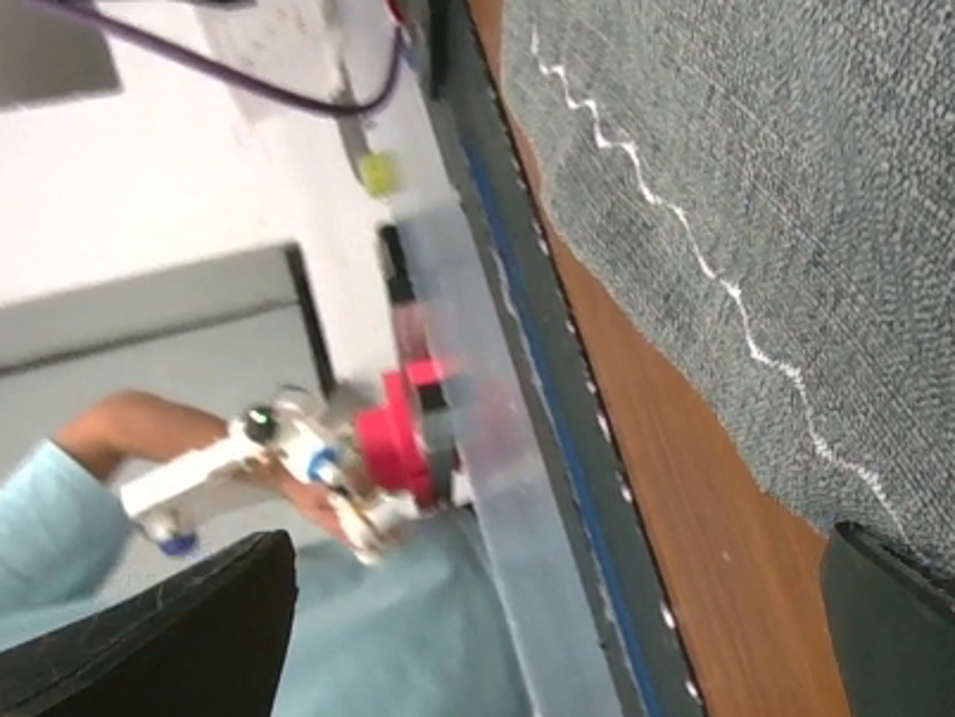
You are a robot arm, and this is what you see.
measured fingertip distance to the cloth at (918, 138) ... 8.0 cm.
